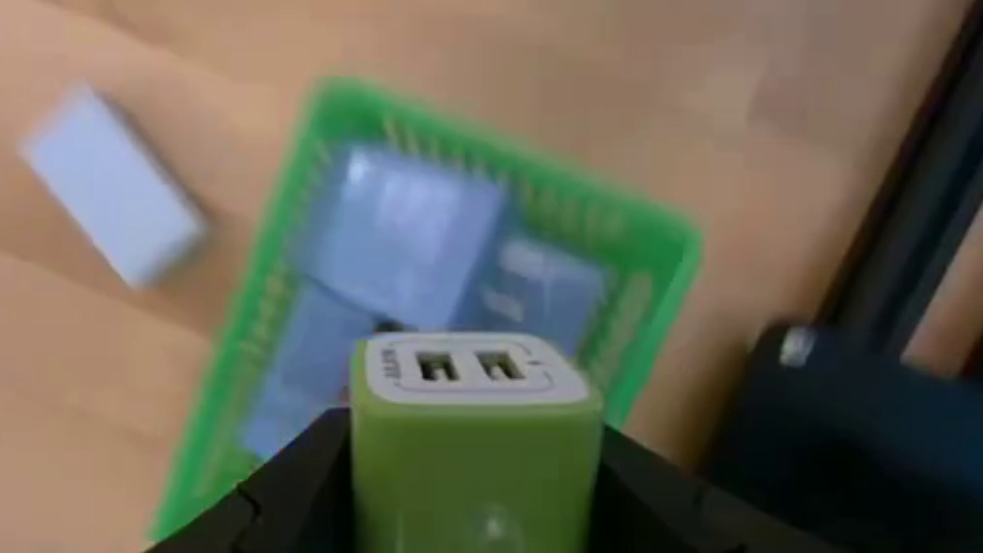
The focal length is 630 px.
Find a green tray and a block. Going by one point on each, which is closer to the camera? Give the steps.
Green tray: pixel (617, 227), depth ≈ 17.8 cm
Block: pixel (103, 175), depth ≈ 21.8 cm
Depths: 17.8 < 21.8
Closer: green tray
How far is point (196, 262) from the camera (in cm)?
23.6
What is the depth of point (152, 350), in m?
0.24
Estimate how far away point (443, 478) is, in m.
0.08
